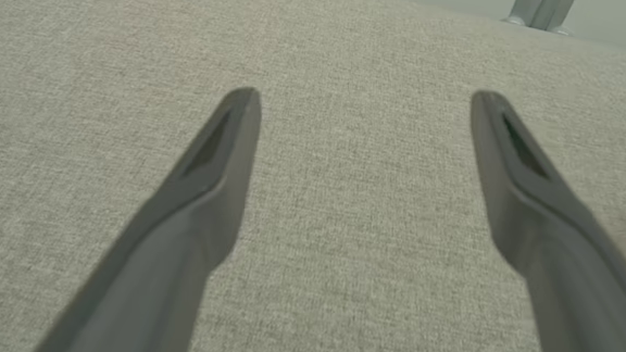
(1) Tell me the distance from the viewpoint to the spot at pixel [527, 102].
Solution: ~294 mm
(2) How far away from the viewer does the spot at pixel [220, 62] sit?
Solution: ~281 mm
(3) What distance is the spot at pixel [85, 103] from the camera at?
Solution: ~247 mm
